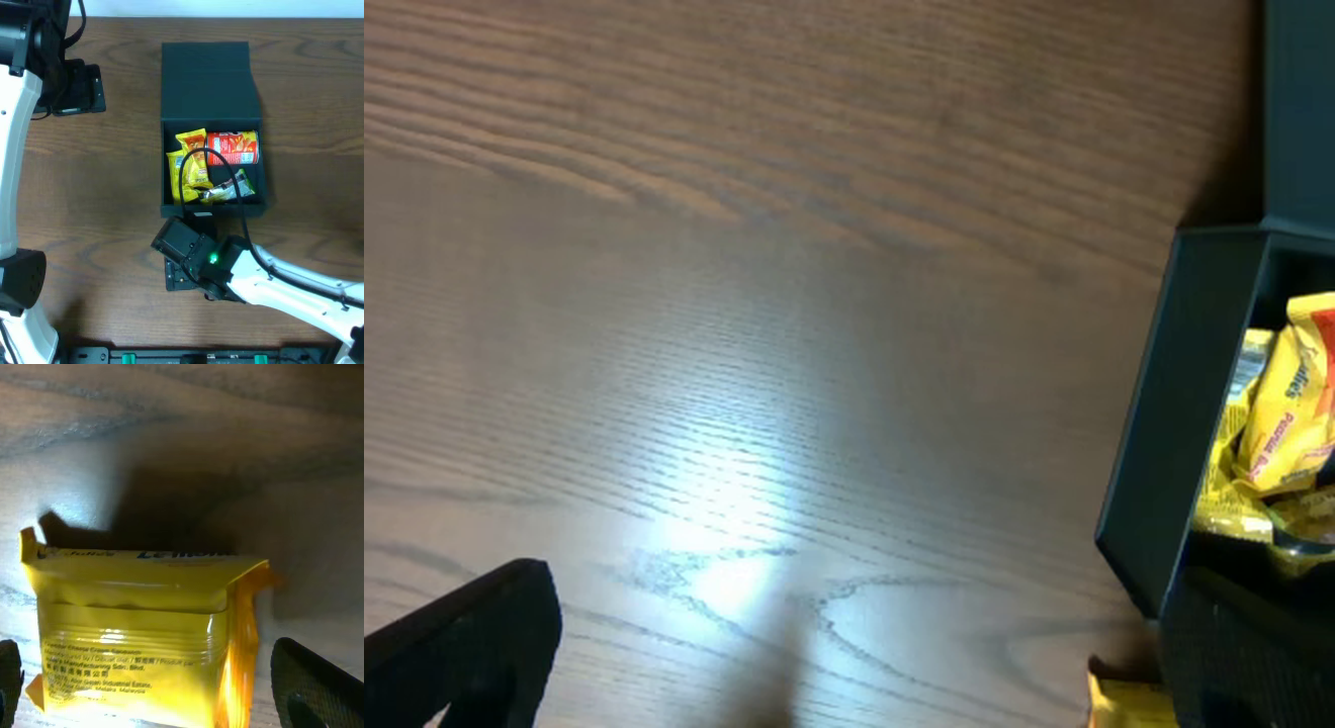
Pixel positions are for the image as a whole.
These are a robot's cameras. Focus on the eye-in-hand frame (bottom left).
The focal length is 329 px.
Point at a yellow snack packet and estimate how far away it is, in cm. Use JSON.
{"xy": [140, 628], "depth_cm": 8.7}
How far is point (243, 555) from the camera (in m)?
0.104
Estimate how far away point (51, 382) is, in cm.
9.7
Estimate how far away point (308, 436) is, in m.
0.092
